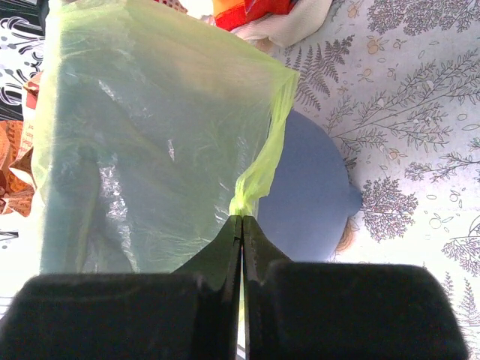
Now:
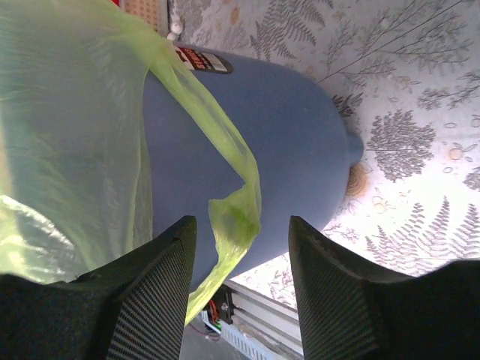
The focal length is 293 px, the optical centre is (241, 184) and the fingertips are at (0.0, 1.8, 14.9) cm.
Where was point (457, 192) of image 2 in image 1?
[434, 259]
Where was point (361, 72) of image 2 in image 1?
[357, 139]
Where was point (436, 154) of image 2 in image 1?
[417, 221]
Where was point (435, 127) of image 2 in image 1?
[418, 196]
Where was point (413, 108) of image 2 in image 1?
[400, 177]
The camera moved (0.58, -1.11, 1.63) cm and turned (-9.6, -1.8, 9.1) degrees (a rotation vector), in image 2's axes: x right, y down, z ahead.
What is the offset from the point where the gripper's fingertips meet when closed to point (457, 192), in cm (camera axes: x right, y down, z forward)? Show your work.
Same point in image 1: (434, 259)
Lens distortion: small
Without the rotation = (434, 259) rotated by (9.6, 1.8, -9.1) degrees = (449, 178)
Disparity in y = 178 - 192 = -14 px
Pixels from centre = 178 - 184 = -6 px
Depth = (focal length * move down - pixels from centre * move ahead) / disparity = (293 * (-1.11) - (-6) * 1.63) / (-14) = (-325.23 - (-9.78)) / (-14) = -315.45 / (-14) = 22.5 cm
Right of the camera: about 17.0 cm
Down from the camera: about 0.6 cm
Offset = (right, down, depth) - fingertips = (17.0, 0.6, 22.5) - (0.0, 1.8, 14.9) = (17.0, -1.2, 7.6) cm
Between the fingers? no
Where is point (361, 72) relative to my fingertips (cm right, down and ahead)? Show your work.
Same point in image 1: (357, 139)
Lens distortion: small
Without the rotation = (357, 139) rotated by (9.6, 1.8, -9.1) degrees = (360, 66)
Disparity in y = 66 - 72 = -6 px, too small to triangulate
Estimated depth: about 27.6 cm
Right of the camera: about 11.5 cm
Down from the camera: about -10.7 cm
Offset = (right, down, depth) - fingertips = (11.5, -10.7, 27.6) - (0.0, 1.8, 14.9) = (11.5, -12.5, 12.7) cm
Between the fingers? no
